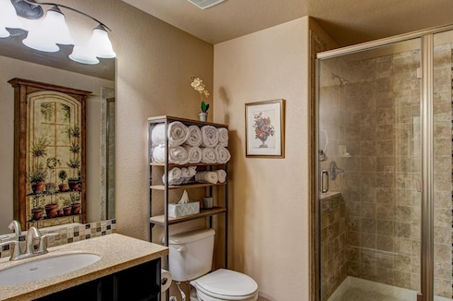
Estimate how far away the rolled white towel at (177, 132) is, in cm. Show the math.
Edges: (177, 121), (177, 145)
Real size ≈ 18.4 cm
Size in the image = 145 − 121 = 24 px
Focal length ≈ 270 px
Depth = focal length × real size ÷ size in the image = 270 × 18.4 ÷ 24 = 207.0 cm
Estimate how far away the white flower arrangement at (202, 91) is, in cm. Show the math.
Edges: (194, 77), (207, 112)
Real size ≈ 32.1 cm
Size in the image = √((207 − 194)² + (112 − 77)²) = 37 px
Depth = focal length × real size ÷ size in the image = 270 × 32.1 ÷ 37 = 234.2 cm
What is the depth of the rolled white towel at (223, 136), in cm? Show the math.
Edges: (223, 127), (224, 147)
Real size ≈ 17.8 cm
Size in the image = √((224 − 223)² + (147 − 127)²) = 20 px
Depth = focal length × real size ÷ size in the image = 270 × 17.8 ÷ 20 = 240.3 cm
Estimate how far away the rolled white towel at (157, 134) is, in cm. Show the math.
Edges: (157, 123), (157, 145)
Real size ≈ 16.3 cm
Size in the image = 145 − 123 = 22 px
Depth = focal length × real size ÷ size in the image = 270 × 16.3 ÷ 22 = 200.0 cm
